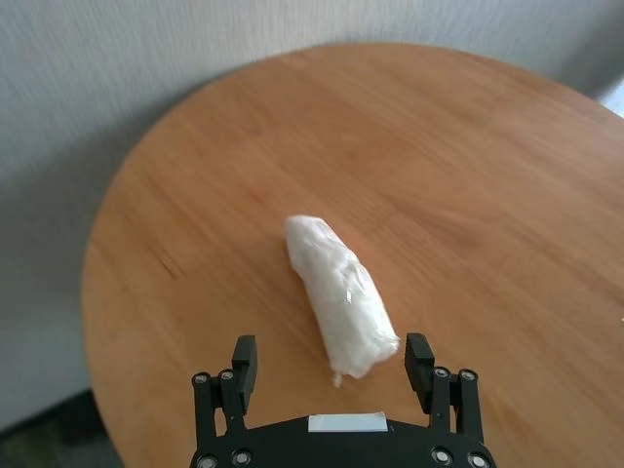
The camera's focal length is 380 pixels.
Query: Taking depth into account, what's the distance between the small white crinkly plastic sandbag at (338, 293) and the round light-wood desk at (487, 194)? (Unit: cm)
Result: 21 centimeters
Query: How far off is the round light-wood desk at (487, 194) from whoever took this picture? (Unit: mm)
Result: 371 millimeters
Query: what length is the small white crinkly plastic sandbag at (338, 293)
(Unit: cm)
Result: 13 centimeters
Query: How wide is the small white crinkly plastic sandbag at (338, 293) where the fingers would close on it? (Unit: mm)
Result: 47 millimeters
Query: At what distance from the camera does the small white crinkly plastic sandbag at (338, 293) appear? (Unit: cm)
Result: 26 centimeters
